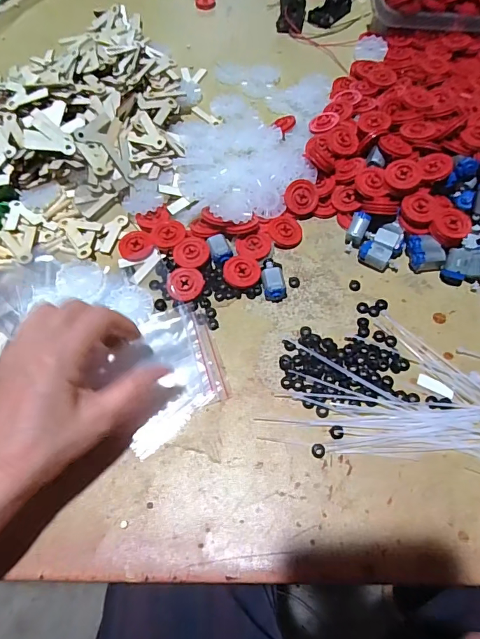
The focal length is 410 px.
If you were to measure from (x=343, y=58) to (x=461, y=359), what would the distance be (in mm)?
403

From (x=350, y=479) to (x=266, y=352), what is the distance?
115 millimetres

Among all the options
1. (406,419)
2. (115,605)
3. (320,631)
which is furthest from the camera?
(320,631)

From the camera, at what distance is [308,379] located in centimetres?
32.9

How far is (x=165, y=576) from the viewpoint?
0.884 feet

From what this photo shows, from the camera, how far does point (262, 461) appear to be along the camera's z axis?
304 mm

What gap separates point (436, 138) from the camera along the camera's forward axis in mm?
389

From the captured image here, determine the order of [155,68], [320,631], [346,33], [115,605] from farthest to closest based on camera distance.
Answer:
[320,631] > [346,33] > [155,68] > [115,605]

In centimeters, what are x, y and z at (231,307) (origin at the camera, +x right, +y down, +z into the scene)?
(-0.7, -1.1, 36.4)

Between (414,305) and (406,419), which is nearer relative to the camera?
(406,419)

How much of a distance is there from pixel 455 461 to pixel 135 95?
465 mm

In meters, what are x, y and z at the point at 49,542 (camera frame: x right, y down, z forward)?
(-0.130, 0.152, 0.281)

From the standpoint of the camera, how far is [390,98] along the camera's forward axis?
43.5 centimetres

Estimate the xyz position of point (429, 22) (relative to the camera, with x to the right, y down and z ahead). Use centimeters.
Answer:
(23.7, -37.0, 51.4)

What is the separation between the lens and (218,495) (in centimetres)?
29.4

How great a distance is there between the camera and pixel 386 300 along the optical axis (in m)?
0.363

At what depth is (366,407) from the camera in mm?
318

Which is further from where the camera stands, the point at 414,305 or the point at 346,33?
the point at 346,33

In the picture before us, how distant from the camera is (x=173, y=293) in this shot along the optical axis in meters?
0.361

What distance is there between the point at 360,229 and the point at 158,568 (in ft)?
1.029

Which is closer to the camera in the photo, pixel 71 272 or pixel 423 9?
pixel 71 272

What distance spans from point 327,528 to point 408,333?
6.70 inches

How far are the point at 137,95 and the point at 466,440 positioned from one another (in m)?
0.459
